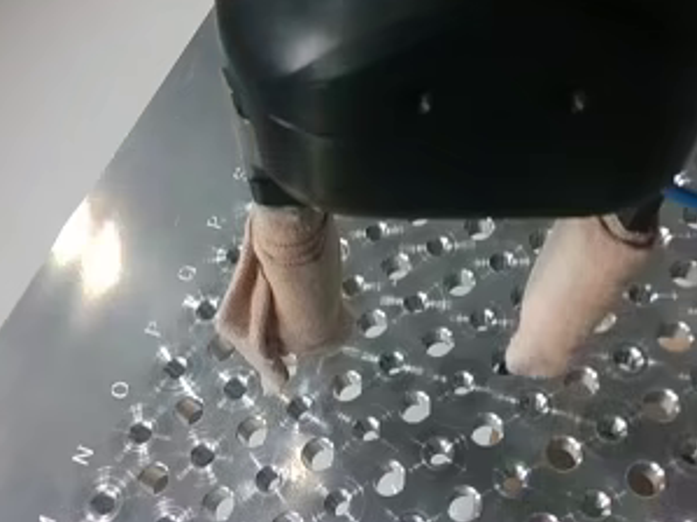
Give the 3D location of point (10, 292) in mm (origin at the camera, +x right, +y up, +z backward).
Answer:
(-107, -10, -233)

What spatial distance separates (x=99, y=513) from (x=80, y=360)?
0.155 feet

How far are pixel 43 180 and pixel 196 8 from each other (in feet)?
0.309

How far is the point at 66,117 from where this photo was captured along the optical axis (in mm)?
273

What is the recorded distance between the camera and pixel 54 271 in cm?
23.4

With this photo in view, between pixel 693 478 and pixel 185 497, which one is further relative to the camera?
pixel 185 497

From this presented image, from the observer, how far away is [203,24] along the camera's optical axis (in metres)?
0.282

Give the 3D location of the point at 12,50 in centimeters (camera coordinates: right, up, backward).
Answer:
(-13.6, 8.6, -30.3)

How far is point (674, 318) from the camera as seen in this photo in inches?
7.31

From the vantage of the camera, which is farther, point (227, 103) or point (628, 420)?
point (227, 103)

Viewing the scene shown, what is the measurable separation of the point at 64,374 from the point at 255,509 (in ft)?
0.241

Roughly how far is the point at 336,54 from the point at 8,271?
0.197 metres

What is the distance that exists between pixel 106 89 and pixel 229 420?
14.8 centimetres

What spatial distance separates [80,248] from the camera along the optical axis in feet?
0.777

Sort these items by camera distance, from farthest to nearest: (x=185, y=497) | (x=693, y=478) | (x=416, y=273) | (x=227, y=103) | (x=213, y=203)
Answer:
(x=227, y=103), (x=213, y=203), (x=416, y=273), (x=185, y=497), (x=693, y=478)

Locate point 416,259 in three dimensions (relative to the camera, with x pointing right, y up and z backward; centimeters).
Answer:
(2.0, 0.0, -21.1)

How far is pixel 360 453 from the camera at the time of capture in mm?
183

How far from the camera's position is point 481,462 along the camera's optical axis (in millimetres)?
176

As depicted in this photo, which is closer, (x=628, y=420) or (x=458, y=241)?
(x=628, y=420)

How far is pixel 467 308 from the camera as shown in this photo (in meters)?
0.199

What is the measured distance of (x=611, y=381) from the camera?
18.0cm

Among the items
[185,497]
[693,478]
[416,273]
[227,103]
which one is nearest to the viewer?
[693,478]

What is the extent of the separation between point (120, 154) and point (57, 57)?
69 millimetres
